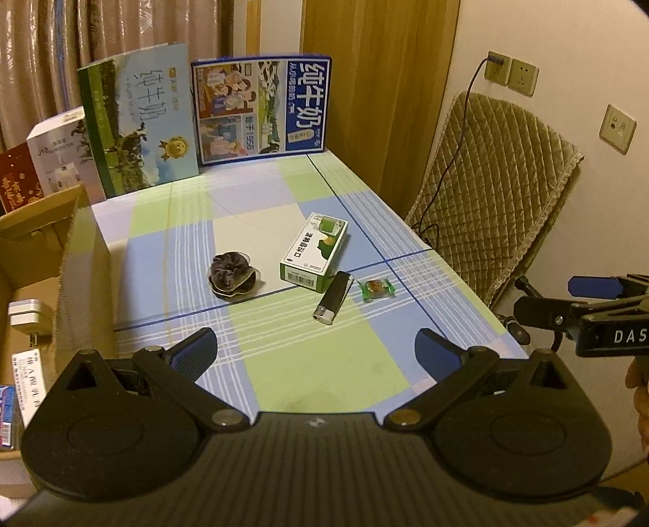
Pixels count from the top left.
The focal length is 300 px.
the white-and-green rectangular carton broader than 110 mm
no

Distance between the black cylindrical lighter at (329, 304) and the white-and-green rectangular carton at (307, 260) please
Give it in millimetres. Number only.
60

